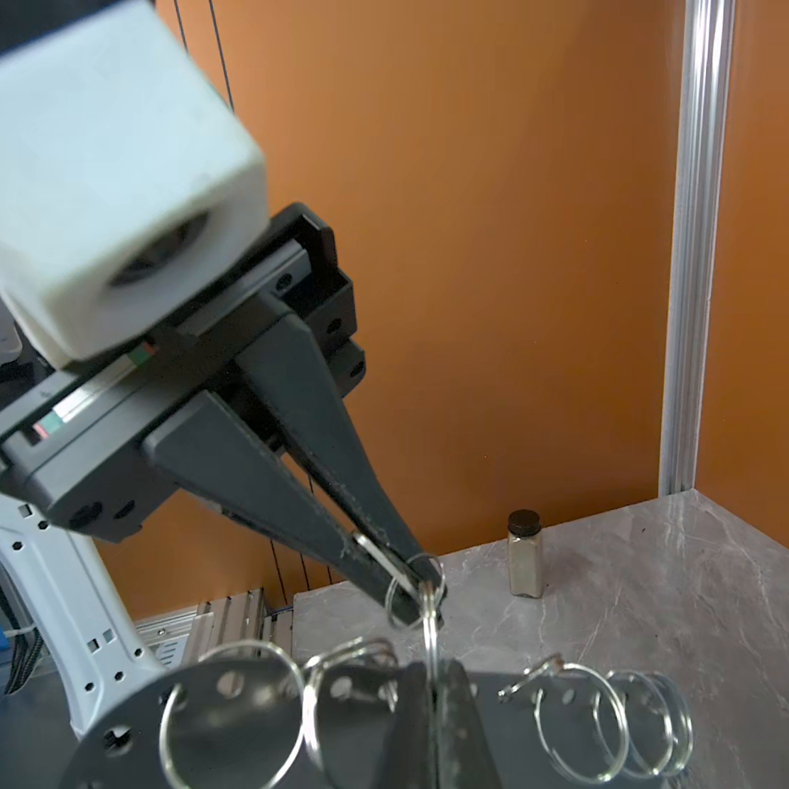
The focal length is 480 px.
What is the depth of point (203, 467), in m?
0.113
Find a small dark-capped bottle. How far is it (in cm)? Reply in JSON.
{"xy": [525, 552], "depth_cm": 63.4}
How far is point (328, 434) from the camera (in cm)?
12.4
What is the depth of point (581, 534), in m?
0.770
